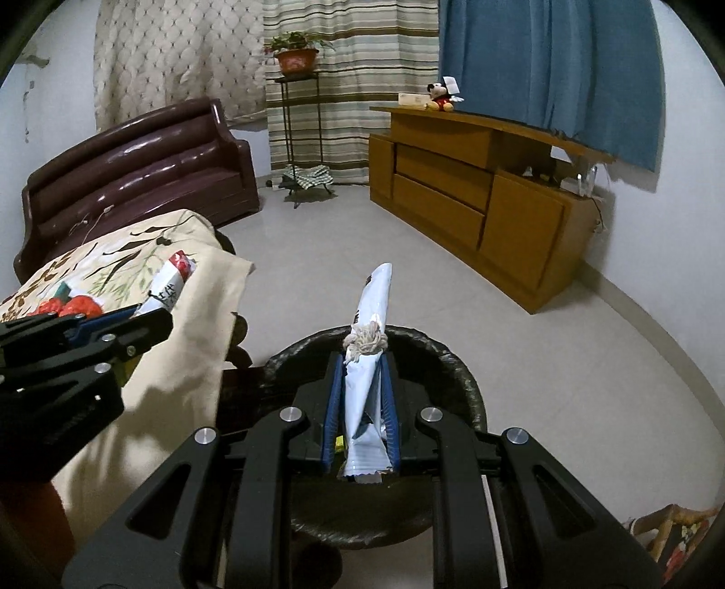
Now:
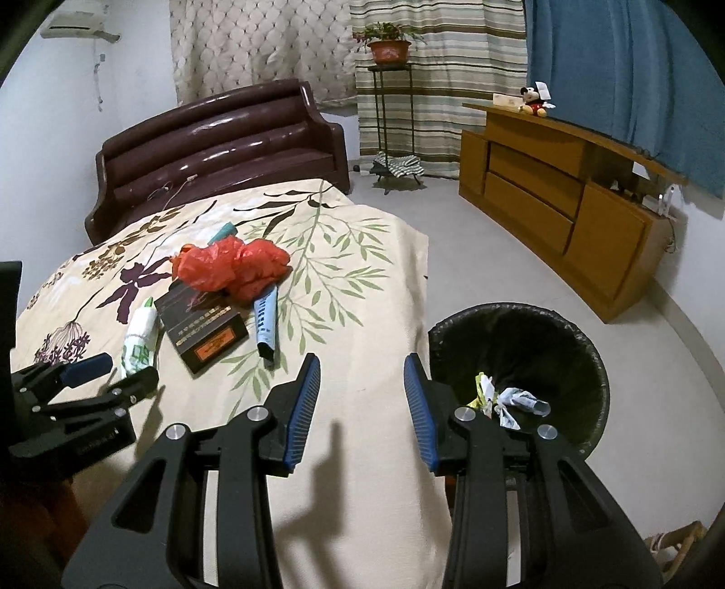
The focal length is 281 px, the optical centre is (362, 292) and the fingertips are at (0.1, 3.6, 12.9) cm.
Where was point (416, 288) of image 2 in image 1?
[209, 330]
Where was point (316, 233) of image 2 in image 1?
[137, 278]
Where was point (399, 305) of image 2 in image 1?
[163, 357]
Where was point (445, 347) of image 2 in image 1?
[288, 380]
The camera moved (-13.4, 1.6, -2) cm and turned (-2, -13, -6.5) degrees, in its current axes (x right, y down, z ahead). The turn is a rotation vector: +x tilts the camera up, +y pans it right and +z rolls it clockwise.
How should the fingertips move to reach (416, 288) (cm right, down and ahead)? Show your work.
Same point in image 1: (209, 330)
Lens distortion: too large to triangulate
Estimated depth ≈ 25.9 cm
Right of the camera = (x - centre x) * depth / focal length = (416 - 362) * 25.9 / 281 = 5.0 cm
Down from the camera = (y - centre y) * depth / focal length = (288 - 292) * 25.9 / 281 = -0.4 cm
From the fingertips = (right, down, depth) - fingertips = (5.0, -0.4, 25.9) - (0.1, 3.6, 12.9) = (4.9, -4.0, 13.0) cm
If I closed now, would that point be between the fingertips? no
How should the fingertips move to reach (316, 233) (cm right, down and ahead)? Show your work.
Same point in image 1: (137, 278)
Lens distortion: too large to triangulate
Estimated depth ≈ 30.3 cm
Right of the camera ≈ -5.1 cm
Down from the camera ≈ -6.6 cm
From the fingertips = (right, down, depth) - fingertips = (-5.1, -6.6, 30.3) - (0.1, 3.6, 12.9) = (-5.2, -10.2, 17.4) cm
If I closed now, would that point be between the fingertips? no
